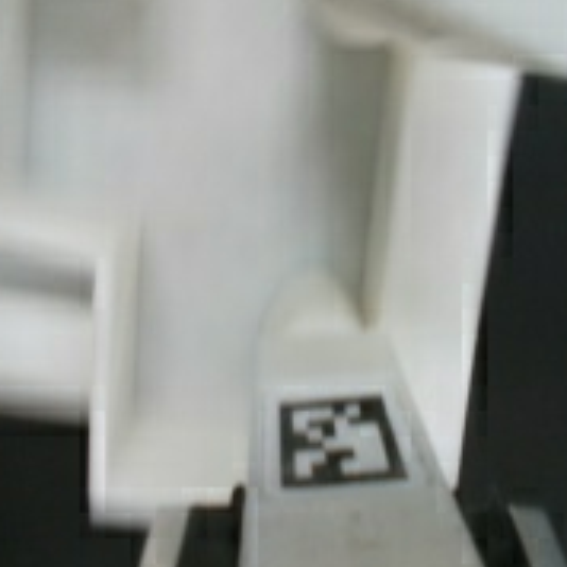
distance camera to the point at (113,530) ... 6.2 inches.
the point at (195,71) depth estimate ... 5.3 inches.
line length the point at (367,157) to the point at (227,14) ... 1.7 inches.
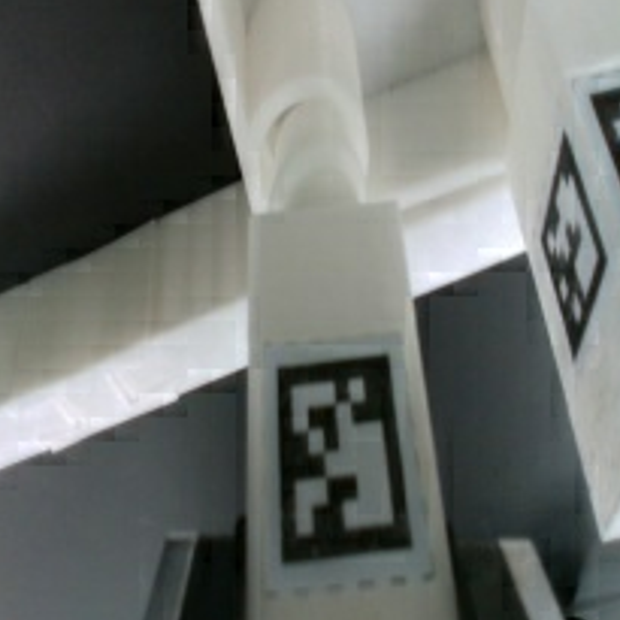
distance camera to the point at (116,579) ... 12.4 inches.
the point at (222,273) depth estimate ... 6.1 inches.
line length the point at (467,131) to the point at (116,579) ... 11.0 inches.
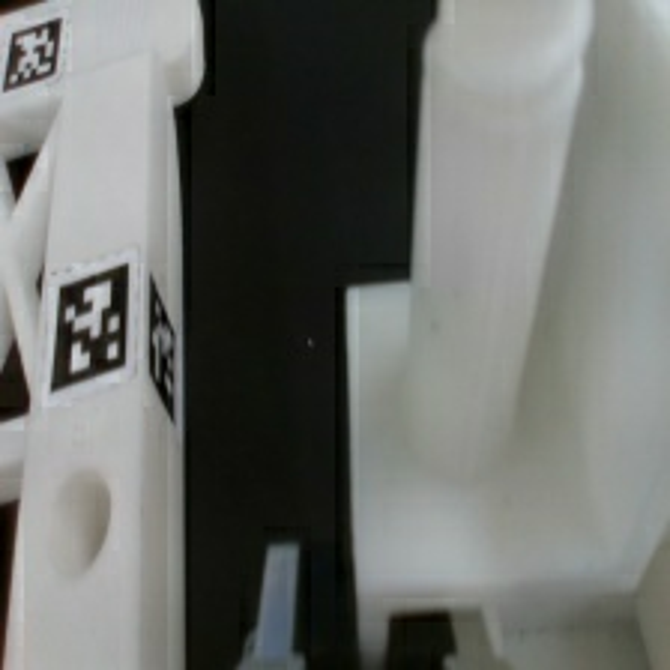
distance camera to the point at (70,321) ... 5.1 inches.
the point at (34,423) depth estimate ... 4.8 inches.
line length the point at (34,423) to the point at (76,632) ... 1.4 inches.
